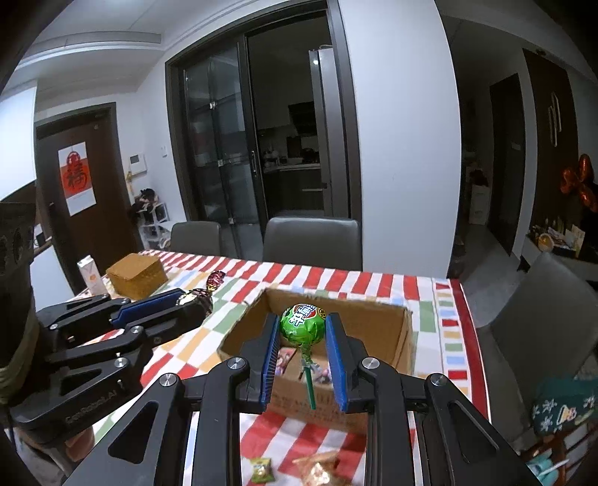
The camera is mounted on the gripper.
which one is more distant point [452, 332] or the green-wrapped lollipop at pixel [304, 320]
point [452, 332]
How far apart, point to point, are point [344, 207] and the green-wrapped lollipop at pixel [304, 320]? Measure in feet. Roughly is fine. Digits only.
5
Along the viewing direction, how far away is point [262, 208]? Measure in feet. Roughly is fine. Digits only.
6
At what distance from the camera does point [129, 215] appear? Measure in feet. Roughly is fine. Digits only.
6
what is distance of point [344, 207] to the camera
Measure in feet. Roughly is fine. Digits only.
5
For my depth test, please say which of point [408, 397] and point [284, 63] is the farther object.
point [284, 63]
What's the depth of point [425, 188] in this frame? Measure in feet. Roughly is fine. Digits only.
4
